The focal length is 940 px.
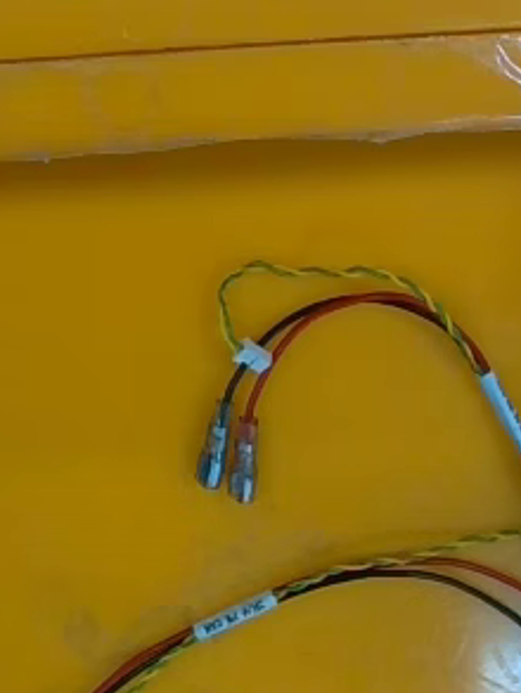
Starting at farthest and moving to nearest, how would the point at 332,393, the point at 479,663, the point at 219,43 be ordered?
the point at 479,663 → the point at 332,393 → the point at 219,43

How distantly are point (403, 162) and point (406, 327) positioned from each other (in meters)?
0.041

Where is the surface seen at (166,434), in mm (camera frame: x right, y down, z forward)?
(-24, 22, 238)

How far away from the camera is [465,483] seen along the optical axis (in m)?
0.256

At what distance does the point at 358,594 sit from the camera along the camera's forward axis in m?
0.260

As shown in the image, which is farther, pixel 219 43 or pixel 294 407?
pixel 294 407

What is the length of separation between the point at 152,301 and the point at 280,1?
9.3 cm

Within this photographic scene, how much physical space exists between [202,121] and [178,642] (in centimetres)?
15.5

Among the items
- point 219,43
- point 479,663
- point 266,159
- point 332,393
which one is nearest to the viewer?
point 219,43

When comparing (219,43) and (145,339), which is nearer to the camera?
(219,43)

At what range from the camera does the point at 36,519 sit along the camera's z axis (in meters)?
0.238

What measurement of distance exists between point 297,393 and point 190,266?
4.3cm

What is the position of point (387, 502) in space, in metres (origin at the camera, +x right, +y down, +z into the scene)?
(0.032, 0.041, 0.254)

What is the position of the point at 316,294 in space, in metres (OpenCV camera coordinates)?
(0.013, -0.013, 0.234)

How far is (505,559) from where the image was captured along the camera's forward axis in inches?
10.41

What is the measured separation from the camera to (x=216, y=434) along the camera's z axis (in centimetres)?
23.7

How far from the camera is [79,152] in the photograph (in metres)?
0.154

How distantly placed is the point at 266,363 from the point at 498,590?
0.094 metres

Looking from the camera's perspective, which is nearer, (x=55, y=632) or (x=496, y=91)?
(x=496, y=91)

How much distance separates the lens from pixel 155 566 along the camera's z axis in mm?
248

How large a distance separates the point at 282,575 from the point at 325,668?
1.24 inches

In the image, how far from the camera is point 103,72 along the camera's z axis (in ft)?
0.491

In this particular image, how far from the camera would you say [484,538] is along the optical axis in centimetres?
26.1
